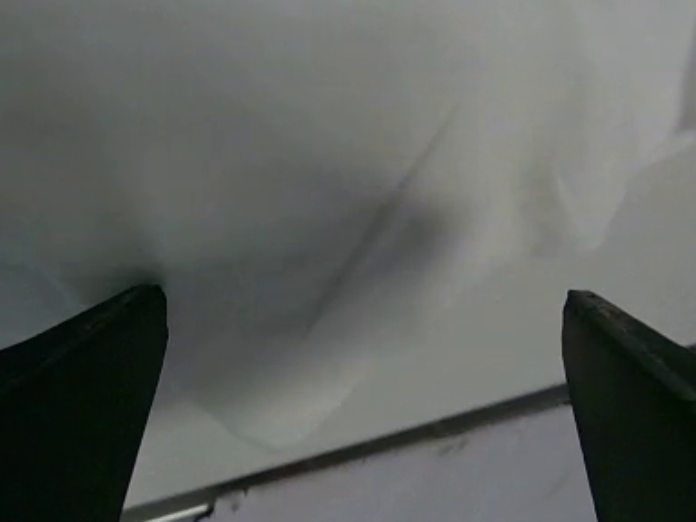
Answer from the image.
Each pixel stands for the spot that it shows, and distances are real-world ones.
<question>Give me the direct distance from pixel (615, 125) to pixel (357, 368). Roughly is fine. Tell me briefly.</question>
<answer>That's roughly 10 centimetres.</answer>
<question>Has pixel (44, 454) got more than 5 centimetres of space between it and the camera?</question>
<answer>yes</answer>
<question>So how far away from us is pixel (251, 225) in this picture? Roughly is fine. Tell me briefly.</question>
<answer>15 centimetres, roughly.</answer>
<question>As seen in the photo, which lies farther from the camera: pixel (615, 125) or pixel (475, 481)? Tell me briefly.</question>
<answer>The more distant is pixel (475, 481).</answer>
<question>Distance of pixel (546, 15) from camera < 20 centimetres?</question>
<answer>yes</answer>
<question>From the viewpoint of this shot, is pixel (310, 122) under 20 centimetres away?</question>
<answer>yes</answer>
